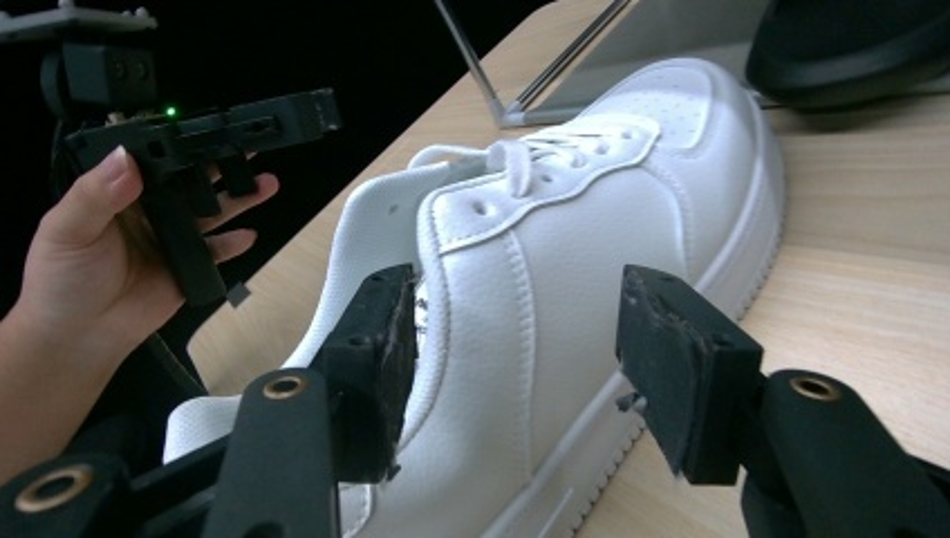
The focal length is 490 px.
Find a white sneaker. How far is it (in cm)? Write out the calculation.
Position in the image: (644, 184)
Endpoints: (489, 149), (611, 475)
Size in pixels = √((611 - 489)² + (475 - 149)²) = 348 px
Actual size ≈ 11.7 cm
Distance = focal length · actual size / size in pixels = 490 · 11.7 / 348 = 16.5 cm
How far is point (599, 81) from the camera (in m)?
0.38
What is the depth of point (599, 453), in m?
0.16
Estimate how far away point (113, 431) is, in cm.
35.5
